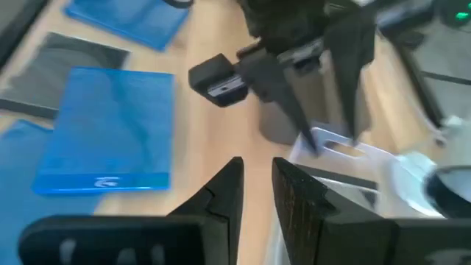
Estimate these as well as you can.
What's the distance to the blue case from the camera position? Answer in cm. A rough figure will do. roughly 29 centimetres
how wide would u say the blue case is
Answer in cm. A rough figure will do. roughly 14 centimetres
